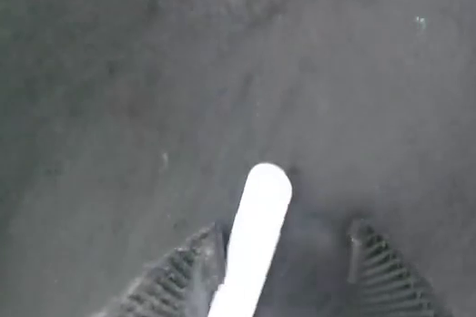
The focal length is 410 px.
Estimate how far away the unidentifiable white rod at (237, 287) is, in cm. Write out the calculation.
True size: about 1.2 cm
Opposite edges: (222, 283), (260, 294)
Size in pixels = sqrt((260 - 222)^2 + (294 - 283)^2) = 40 px
Depth = focal length * true size / size in pixels = 410 * 1.2 / 40 = 12.3 cm
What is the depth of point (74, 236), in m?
0.13
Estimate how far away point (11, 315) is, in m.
0.14
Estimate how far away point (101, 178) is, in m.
0.12
